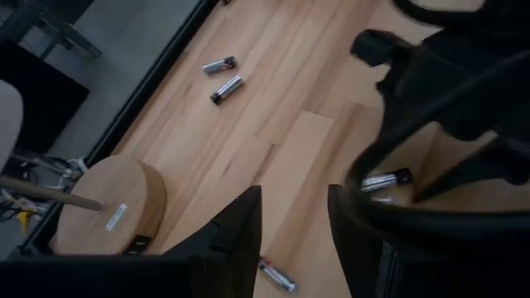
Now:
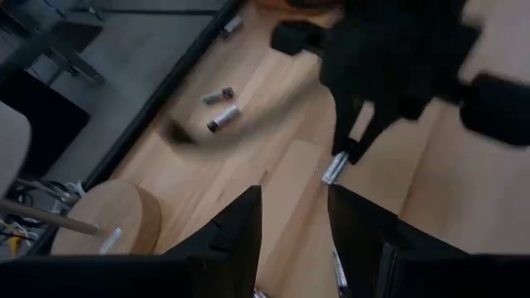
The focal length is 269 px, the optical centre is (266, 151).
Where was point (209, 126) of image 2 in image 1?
[212, 97]
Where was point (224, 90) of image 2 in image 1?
[226, 60]
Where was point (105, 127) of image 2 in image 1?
[104, 101]
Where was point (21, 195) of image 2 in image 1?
[26, 172]
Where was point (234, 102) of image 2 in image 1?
[237, 72]
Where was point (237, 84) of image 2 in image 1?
[240, 52]
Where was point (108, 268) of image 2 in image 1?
on the gripper
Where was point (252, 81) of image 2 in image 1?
[257, 49]
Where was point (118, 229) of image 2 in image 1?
[123, 205]
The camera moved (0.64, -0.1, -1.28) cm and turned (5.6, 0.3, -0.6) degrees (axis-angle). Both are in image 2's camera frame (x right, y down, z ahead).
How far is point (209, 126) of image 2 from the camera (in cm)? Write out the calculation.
Same point in image 1: (212, 97)
Lens distortion: small
Corrected for the turn = (212, 97) rotated by (-5.6, -0.3, 0.6) degrees = (212, 123)
Disparity in x = 212 - 209 = 3 px, too small to triangulate
Depth by eye ≈ 37.0 cm
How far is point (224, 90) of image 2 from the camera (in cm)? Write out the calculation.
Same point in image 1: (226, 60)
Lens distortion: small
Corrected for the turn = (226, 60) rotated by (-5.6, -0.3, 0.6) degrees = (226, 88)
Disparity in x = 226 - 224 = 2 px, too small to triangulate
Depth by eye ≈ 39.8 cm
